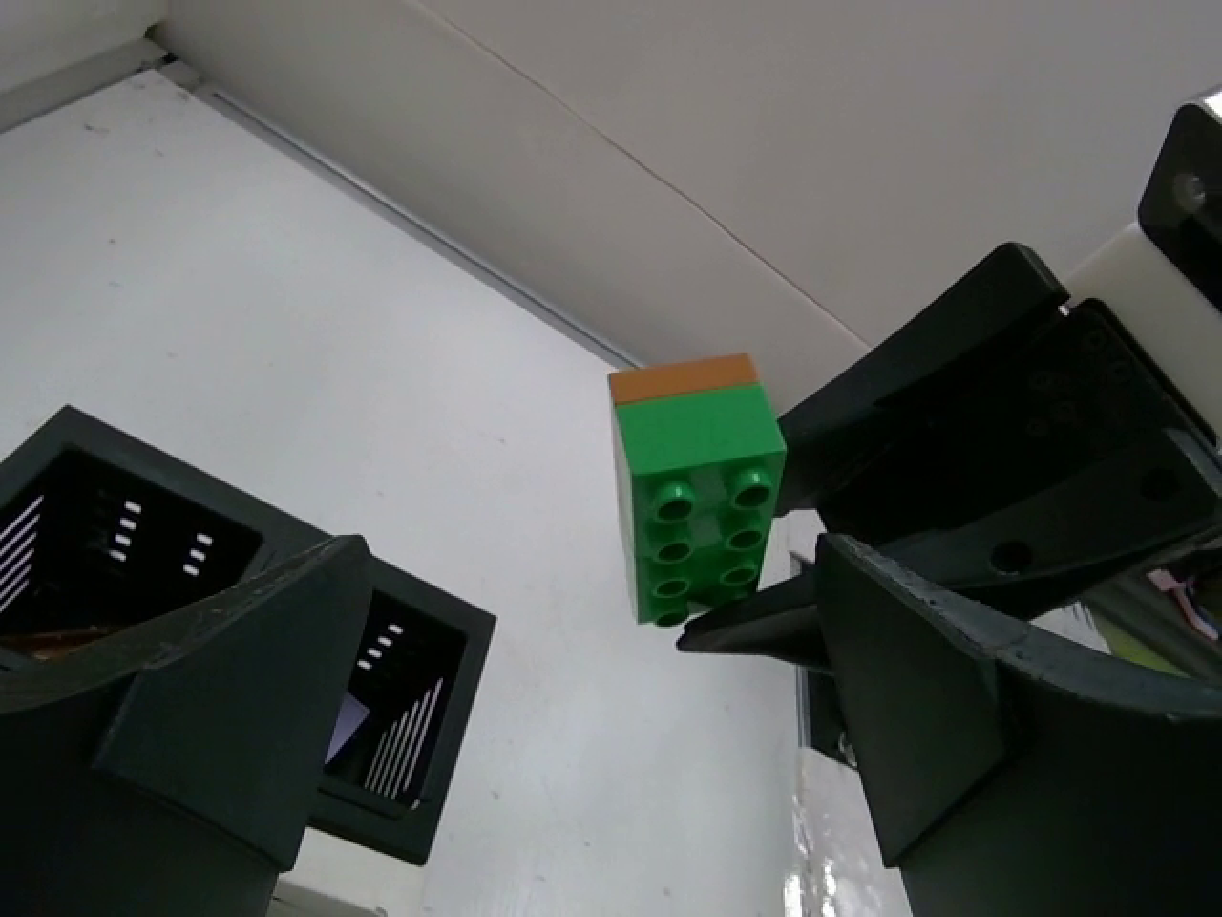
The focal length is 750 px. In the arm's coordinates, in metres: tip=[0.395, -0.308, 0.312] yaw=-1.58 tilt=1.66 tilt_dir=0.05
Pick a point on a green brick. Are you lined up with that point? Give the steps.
Green brick: pixel (697, 457)
Going straight down, the gripper lands at: (331, 816)
Gap right in the image: about 0.010 m
Gap up in the image: about 0.010 m
Image right, in the arm's axes = (cos(yaw), sin(yaw)) = (cos(-1.58), sin(-1.58)) = (-0.009, -1.000)
Image up, in the arm's axes = (-sin(yaw), cos(yaw)) = (1.000, -0.009)
Move = gap right * image right + gap up * image up = 0.010 * (-0.009, -1.000) + 0.010 * (1.000, -0.009) = (0.010, -0.010) m
New position = tip + move = (0.395, -0.308) + (0.010, -0.010) = (0.405, -0.318) m
Length of the move = sqrt(0.010^2 + (-0.010)^2) = 0.014 m
Lined up (within 0.02 m)? 0.014 < 0.02, so yes
